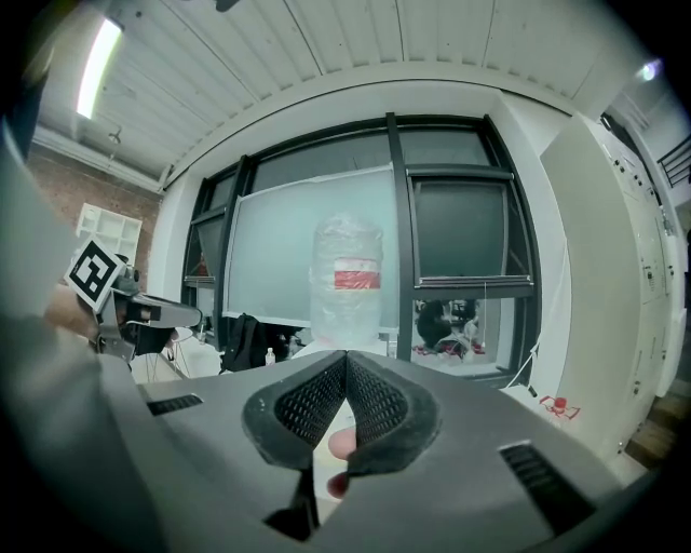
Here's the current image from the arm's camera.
I'd like to know the distance between the bottle @ <346, 280> and point <270, 238>. Roughly is fine. Answer in a sentence.
They're about 4 ft apart.

